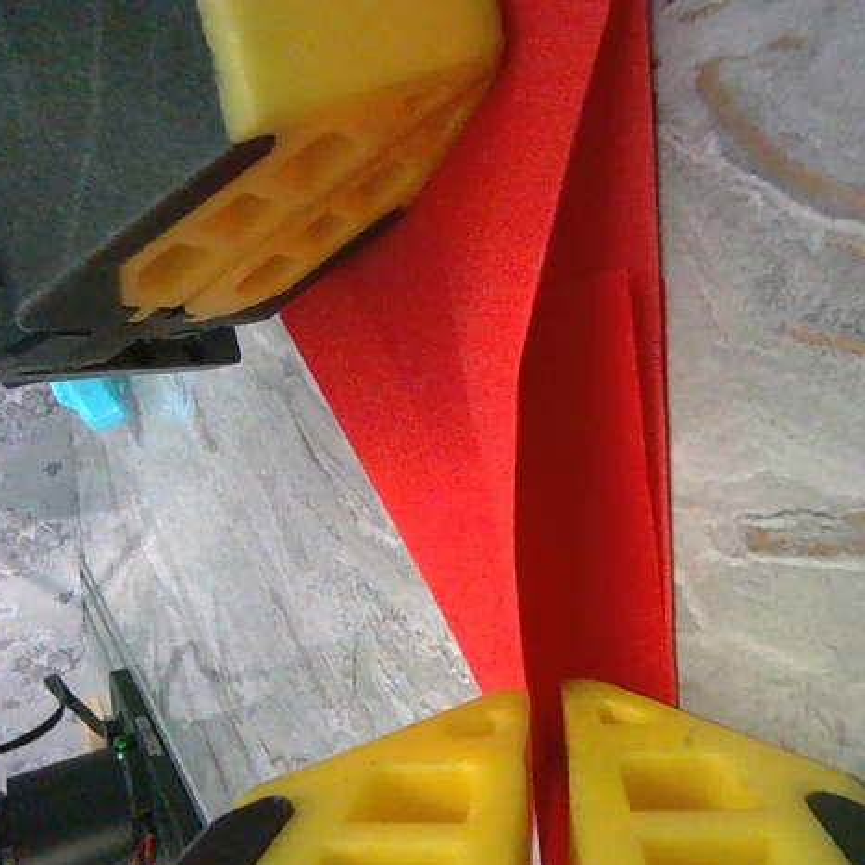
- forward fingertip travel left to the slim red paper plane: 34 millimetres.
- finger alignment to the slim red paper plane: 9 millimetres to the left, 39 millimetres up.
